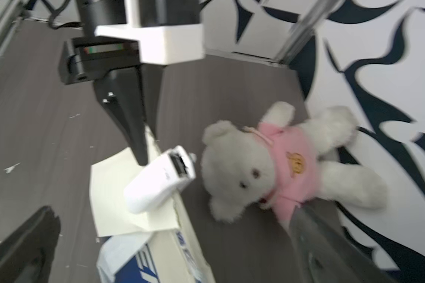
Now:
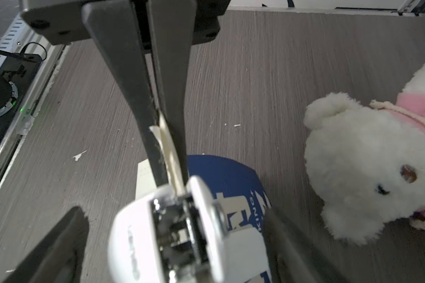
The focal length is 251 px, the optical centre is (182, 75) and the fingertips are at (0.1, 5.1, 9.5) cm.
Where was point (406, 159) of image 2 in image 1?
[256, 165]
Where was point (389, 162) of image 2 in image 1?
[247, 167]
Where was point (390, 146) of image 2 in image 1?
[249, 156]
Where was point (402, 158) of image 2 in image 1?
[254, 164]
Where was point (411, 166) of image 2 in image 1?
[257, 169]
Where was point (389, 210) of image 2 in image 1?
[246, 198]
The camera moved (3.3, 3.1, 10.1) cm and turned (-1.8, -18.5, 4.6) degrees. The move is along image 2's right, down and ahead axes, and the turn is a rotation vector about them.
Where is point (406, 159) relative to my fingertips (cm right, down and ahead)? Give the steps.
Match in image 1: (256, 165)
Lens distortion: small
Without the rotation = (256, 165) rotated by (1.8, 18.5, -4.6) degrees = (364, 160)
Disparity in x = 364 - 406 = -42 px
Pixels from centre = 364 - 182 = 182 px
Depth = (focal length × move right - pixels from centre × move ahead) / disparity = (251 × 3.3 - 182 × 10.1) / (-42) = (828.3 - 1838.2) / (-42) = -1009.9 / (-42) = 24.0 cm
Right of the camera ≈ 21.6 cm
Down from the camera ≈ 7.5 cm
From the fingertips = (right, down, depth) - fingertips = (21.6, 7.5, 24.0) - (0.1, 5.1, 9.5) = (21.5, 2.4, 14.5) cm
Between the fingers? no
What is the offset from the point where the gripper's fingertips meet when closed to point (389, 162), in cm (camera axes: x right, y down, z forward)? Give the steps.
Match in image 1: (247, 167)
Lens distortion: small
Without the rotation = (247, 167) rotated by (1.8, 18.5, -4.6) degrees = (352, 162)
Disparity in x = 352 - 389 = -37 px
Pixels from centre = 352 - 182 = 170 px
Depth = (focal length × move right - pixels from centre × move ahead) / disparity = (251 × 3.3 - 170 × 10.1) / (-37) = (828.3 - 1717) / (-37) = -888.7 / (-37) = 24.0 cm
Right of the camera ≈ 19.9 cm
Down from the camera ≈ 7.8 cm
From the fingertips = (right, down, depth) - fingertips = (19.9, 7.8, 24.0) - (0.1, 5.1, 9.5) = (19.8, 2.7, 14.5) cm
Between the fingers? no
